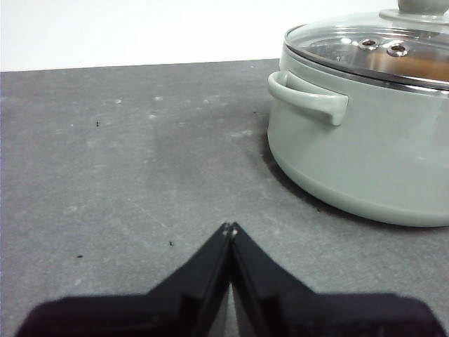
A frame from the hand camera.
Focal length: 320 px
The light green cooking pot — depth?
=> About 0.24 metres
